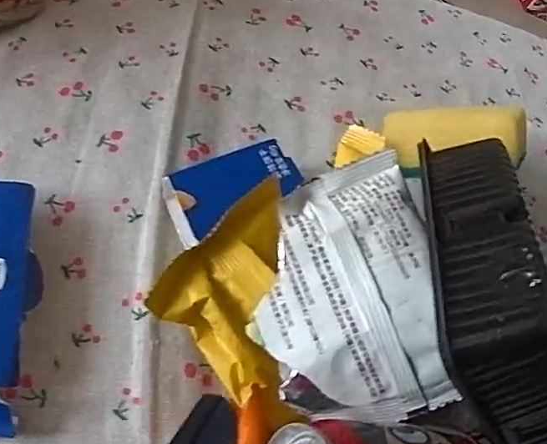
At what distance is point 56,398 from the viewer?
18.3 centimetres

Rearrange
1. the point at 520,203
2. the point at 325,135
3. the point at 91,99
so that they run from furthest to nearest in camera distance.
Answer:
1. the point at 325,135
2. the point at 91,99
3. the point at 520,203

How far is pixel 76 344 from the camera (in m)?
0.196

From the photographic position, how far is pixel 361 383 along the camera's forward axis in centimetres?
16.8

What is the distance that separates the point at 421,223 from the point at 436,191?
1.2 centimetres

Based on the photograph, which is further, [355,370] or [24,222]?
[24,222]

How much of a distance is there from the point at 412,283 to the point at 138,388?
0.114 metres

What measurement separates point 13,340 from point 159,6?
0.215 m

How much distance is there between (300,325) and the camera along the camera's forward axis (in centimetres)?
17.2

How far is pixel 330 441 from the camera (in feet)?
0.465

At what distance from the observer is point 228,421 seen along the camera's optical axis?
107mm

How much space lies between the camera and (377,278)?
6.63 inches

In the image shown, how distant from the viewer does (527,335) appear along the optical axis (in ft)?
0.390

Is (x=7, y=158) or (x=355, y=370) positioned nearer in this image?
(x=355, y=370)

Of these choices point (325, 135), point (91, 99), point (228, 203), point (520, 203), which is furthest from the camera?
point (325, 135)

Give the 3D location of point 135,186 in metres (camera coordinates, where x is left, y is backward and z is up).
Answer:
(0.065, -0.236, 0.017)

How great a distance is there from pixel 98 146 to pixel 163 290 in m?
0.099

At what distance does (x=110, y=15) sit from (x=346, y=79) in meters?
0.153

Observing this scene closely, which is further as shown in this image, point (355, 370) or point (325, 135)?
point (325, 135)

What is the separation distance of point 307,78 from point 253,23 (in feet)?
0.180

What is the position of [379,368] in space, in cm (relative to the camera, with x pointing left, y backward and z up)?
(-3.5, -16.6, -5.0)

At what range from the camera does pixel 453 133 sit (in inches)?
7.75

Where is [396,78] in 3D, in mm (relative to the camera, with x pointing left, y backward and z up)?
(-76, -320, 95)
